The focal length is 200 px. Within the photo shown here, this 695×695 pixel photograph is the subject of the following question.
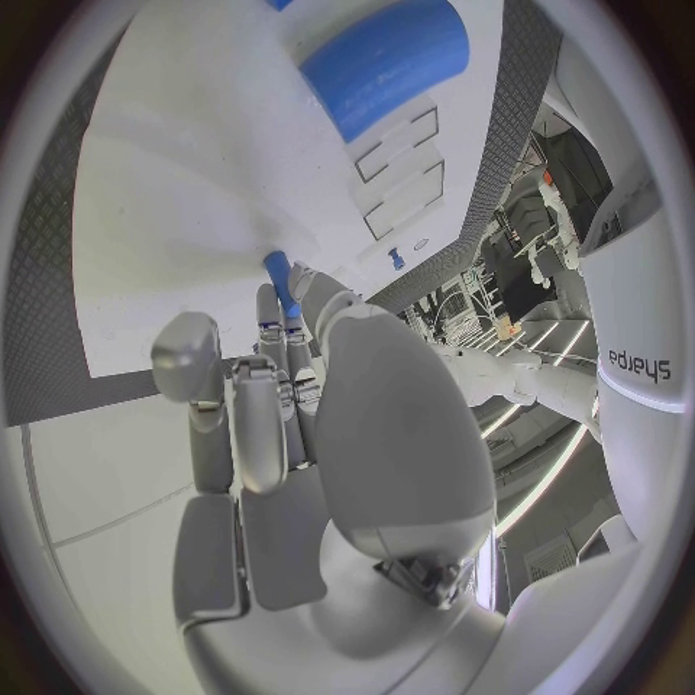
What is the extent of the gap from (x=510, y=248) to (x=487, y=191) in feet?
7.486

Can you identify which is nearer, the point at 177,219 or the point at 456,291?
the point at 177,219

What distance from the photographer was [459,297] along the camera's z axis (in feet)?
7.088

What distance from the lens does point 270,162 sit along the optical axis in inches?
3.09

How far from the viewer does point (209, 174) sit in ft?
0.218

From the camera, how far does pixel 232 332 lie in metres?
0.210

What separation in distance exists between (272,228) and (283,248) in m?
0.022

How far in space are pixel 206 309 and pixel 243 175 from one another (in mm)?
108

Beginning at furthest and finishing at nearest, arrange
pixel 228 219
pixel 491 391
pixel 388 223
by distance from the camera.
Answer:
pixel 491 391 > pixel 388 223 > pixel 228 219

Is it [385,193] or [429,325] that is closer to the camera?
[385,193]

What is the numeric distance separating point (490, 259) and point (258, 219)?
201.3 cm

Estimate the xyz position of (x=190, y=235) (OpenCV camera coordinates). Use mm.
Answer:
(-86, -51, 85)

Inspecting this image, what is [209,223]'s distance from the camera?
0.087m

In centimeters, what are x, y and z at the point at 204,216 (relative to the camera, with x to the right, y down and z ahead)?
(-7.4, -5.7, 8.2)

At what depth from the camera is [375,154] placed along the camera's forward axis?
9.2 cm

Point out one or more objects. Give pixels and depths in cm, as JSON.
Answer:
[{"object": "small blue peg", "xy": [280, 283], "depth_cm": 12.7}]

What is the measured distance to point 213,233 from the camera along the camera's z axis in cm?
9.5

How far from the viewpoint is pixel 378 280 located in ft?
0.949
